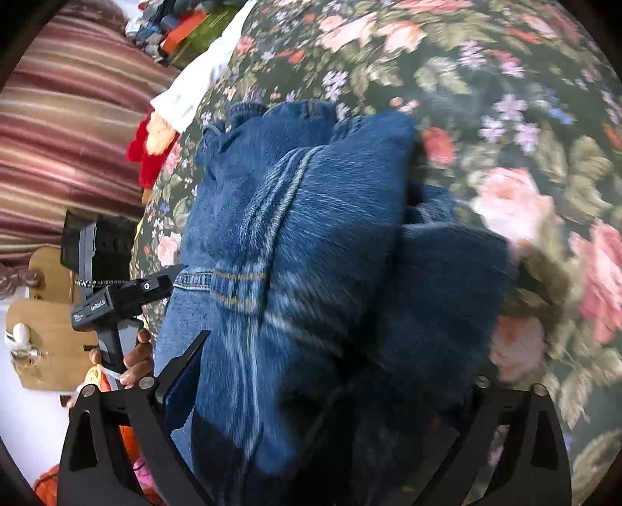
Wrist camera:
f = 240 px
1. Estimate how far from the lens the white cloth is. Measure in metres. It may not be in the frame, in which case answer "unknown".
about 0.388 meters
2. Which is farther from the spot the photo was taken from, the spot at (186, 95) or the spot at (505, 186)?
the spot at (186, 95)
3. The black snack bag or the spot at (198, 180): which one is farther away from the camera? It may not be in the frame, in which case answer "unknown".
unknown
